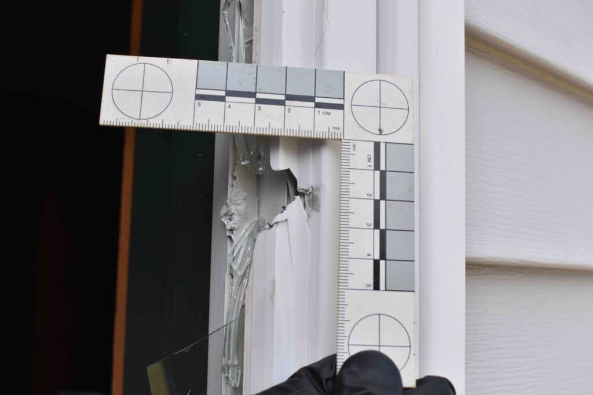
Tell me the width of the forensic l-shaped scale ruler near column 308, row 117 in the real world.
approximately 8.8 centimeters
Work out how long the broken glass shard near column 239, row 299 is.
approximately 6.1 centimeters
Guess how far the forensic l-shaped scale ruler near column 308, row 117 is from the lens.
approximately 23.2 centimeters
